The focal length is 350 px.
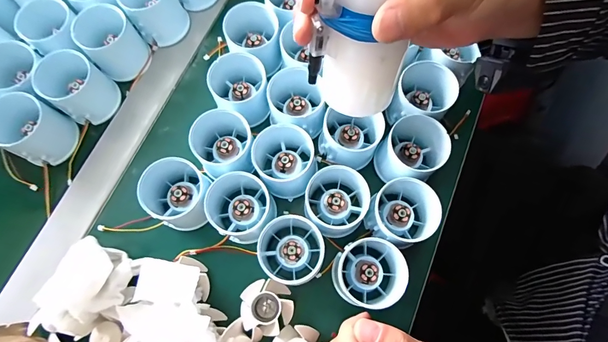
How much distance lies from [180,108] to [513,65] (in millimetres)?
303

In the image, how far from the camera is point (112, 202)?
0.33 metres

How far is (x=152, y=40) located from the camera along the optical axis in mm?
372

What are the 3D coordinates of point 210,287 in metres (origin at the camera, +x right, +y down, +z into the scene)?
(-0.080, 0.100, 0.301)

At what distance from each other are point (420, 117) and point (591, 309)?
29.2cm

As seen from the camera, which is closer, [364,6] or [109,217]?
[364,6]

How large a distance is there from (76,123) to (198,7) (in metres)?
0.18

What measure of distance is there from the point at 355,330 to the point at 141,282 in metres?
0.18

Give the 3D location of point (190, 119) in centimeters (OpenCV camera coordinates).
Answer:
(-11.6, -5.3, 35.8)

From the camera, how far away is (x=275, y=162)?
12.37 inches

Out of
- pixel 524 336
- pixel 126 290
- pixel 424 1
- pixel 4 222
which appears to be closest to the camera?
pixel 424 1

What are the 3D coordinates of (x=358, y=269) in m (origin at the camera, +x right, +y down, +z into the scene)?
(0.045, 0.080, 0.285)

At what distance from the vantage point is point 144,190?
12.24 inches

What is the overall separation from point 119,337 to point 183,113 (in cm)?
20.9

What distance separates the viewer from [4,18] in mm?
353

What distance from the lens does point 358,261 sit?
294 mm

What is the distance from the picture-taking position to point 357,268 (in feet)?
0.95

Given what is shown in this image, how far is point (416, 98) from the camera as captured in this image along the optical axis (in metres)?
0.33

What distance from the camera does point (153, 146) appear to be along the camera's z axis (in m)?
0.35

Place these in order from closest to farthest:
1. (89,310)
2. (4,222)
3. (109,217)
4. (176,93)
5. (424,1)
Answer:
(424,1) < (89,310) < (109,217) < (176,93) < (4,222)

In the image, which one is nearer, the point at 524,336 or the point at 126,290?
the point at 126,290

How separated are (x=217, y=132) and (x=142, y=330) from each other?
177 millimetres

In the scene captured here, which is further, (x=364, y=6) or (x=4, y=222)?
(x=4, y=222)
